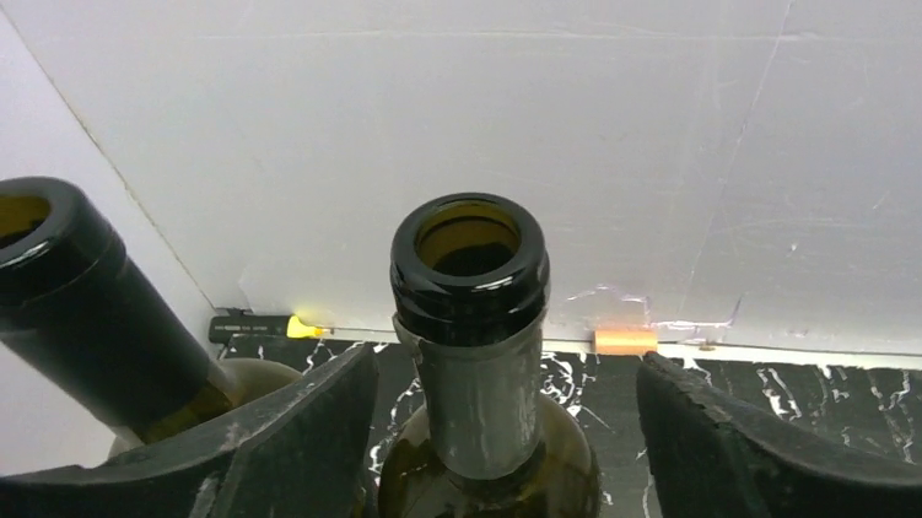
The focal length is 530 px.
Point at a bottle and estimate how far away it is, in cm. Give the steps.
Location: (92, 328)
Opposite edges: (60, 387), (148, 282)
Apparent size = √((148 - 60)² + (387 - 282)²) = 137 px
Physical size ≈ 2.8 cm
Distance = focal length × physical size / apparent size = 530 × 2.8 / 137 = 10.8 cm
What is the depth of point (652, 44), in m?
0.280
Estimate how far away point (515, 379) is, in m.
0.107
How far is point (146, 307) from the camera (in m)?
0.119
